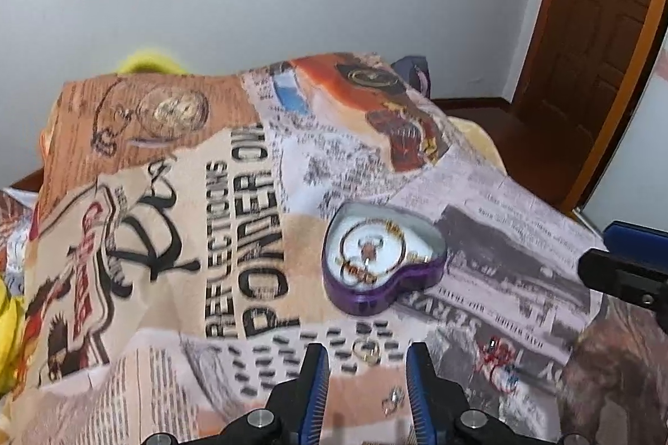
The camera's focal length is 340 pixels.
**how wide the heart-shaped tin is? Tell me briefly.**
For the heart-shaped tin, the width is 0.097 m.

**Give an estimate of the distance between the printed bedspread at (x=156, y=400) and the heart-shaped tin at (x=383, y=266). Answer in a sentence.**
The vector from the printed bedspread to the heart-shaped tin has a length of 0.185 m.

